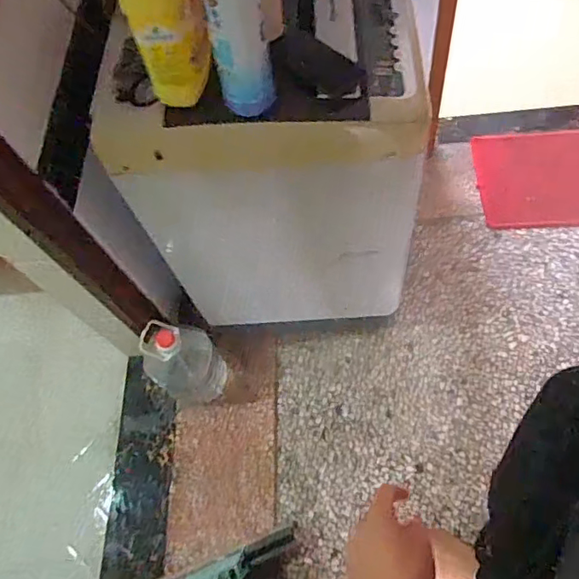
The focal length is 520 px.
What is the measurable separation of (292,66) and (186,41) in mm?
169

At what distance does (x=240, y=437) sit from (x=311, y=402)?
21.1 centimetres

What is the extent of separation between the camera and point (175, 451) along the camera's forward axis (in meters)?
1.459

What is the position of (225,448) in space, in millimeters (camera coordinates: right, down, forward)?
(-166, 421, 1447)

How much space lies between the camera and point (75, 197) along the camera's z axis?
979 mm

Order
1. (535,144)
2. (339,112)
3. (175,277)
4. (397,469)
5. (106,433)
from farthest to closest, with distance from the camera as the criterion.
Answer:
(535,144) > (106,433) > (397,469) > (175,277) > (339,112)

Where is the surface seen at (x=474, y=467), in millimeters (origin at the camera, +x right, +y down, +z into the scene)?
(473, 452, 1336)

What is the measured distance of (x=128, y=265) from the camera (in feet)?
3.771

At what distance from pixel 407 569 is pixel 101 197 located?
81.7 centimetres

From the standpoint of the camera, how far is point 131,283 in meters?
1.195

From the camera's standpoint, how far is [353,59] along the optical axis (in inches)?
32.16

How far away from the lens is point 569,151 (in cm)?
174.8

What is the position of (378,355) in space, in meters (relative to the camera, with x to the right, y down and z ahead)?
(0.256, 0.186, 1.503)

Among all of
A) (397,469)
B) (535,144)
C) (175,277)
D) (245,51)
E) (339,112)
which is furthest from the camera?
(535,144)

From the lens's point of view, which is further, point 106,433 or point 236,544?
point 106,433

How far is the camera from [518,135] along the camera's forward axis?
175.4cm

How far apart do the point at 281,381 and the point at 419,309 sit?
1.494ft

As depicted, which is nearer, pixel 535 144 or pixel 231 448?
pixel 231 448

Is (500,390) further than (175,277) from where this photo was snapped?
Yes

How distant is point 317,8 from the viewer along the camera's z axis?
842 mm

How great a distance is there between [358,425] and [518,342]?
510mm

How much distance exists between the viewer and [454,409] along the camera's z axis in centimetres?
140.7

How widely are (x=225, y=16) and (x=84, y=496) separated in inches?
54.08
